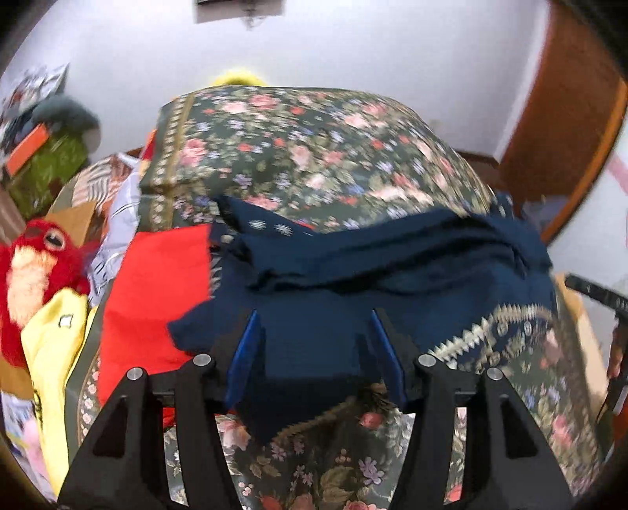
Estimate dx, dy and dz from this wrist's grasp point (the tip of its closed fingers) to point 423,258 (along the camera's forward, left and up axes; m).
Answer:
(0.031, -0.078, 0.031)

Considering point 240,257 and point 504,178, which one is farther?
point 504,178

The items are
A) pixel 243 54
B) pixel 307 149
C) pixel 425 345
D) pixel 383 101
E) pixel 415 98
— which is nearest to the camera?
pixel 425 345

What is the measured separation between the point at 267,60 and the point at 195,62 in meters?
0.366

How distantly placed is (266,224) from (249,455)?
21.4 centimetres

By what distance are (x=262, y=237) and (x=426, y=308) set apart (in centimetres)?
12.8

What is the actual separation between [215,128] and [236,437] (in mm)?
449

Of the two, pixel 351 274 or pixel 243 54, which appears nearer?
pixel 351 274

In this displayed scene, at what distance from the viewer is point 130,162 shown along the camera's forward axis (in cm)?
55.7

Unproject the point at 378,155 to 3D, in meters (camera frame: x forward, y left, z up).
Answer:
(0.409, -0.117, 0.179)

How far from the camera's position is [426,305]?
14.7 cm

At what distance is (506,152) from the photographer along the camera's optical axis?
1.475 m

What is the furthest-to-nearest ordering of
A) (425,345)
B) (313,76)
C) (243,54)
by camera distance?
1. (313,76)
2. (243,54)
3. (425,345)

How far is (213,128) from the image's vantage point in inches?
14.06

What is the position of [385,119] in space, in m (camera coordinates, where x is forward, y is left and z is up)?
(0.470, -0.159, 0.303)

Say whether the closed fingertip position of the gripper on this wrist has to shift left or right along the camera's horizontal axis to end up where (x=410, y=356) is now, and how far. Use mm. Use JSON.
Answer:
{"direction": "right", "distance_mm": 34}

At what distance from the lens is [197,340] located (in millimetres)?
144

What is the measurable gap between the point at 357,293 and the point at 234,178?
29.8 centimetres

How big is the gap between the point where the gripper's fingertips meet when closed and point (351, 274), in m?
0.038

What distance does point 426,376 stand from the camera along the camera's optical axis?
6.4 centimetres

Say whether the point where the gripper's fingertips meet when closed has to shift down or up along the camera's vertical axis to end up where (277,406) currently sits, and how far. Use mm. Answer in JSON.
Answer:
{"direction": "down", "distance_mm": 50}

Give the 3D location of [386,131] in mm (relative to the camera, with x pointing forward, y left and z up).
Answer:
(439, -147, 252)

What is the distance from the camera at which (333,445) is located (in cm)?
16.2

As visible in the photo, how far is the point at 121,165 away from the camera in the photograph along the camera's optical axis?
0.556 metres

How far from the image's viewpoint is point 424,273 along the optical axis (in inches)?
6.26

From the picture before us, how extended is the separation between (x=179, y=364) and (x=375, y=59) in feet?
4.832

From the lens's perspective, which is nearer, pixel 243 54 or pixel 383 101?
pixel 383 101
